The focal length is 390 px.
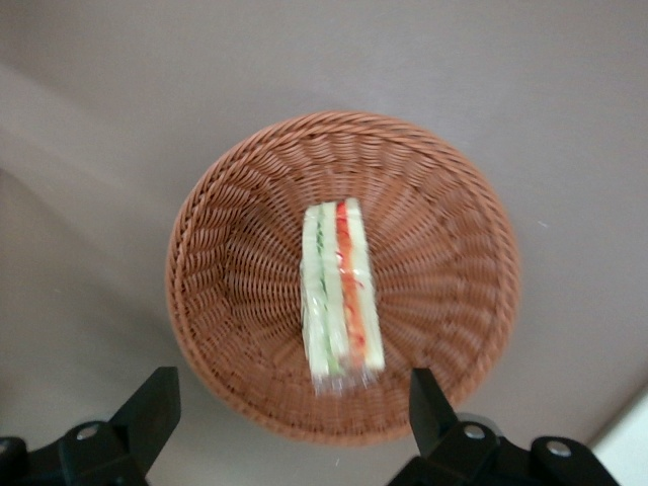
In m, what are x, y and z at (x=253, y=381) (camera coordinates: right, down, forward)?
(-0.069, 0.126, 0.371)

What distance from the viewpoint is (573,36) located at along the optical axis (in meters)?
0.316

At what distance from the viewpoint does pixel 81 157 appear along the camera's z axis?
36.5 centimetres

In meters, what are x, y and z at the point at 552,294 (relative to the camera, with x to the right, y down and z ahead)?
(0.214, 0.044, 0.371)

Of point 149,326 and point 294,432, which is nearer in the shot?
point 294,432

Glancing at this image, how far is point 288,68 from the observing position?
336 millimetres

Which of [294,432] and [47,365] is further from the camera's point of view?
[47,365]

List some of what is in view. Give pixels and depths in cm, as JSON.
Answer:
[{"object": "sandwich", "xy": [339, 299], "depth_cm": 28.1}, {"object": "basket", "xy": [243, 253], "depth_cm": 36.7}]

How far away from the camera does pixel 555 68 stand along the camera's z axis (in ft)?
1.059

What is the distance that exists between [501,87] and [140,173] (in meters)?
0.331

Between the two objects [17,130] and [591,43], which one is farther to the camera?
[17,130]

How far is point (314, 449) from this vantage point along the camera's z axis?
431 millimetres

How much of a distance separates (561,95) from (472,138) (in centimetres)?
7.9

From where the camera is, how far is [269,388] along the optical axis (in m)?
0.376

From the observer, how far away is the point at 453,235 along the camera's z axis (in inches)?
13.75

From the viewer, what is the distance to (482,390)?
400 millimetres

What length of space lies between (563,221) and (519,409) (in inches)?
7.80

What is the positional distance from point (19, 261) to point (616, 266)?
1.902ft
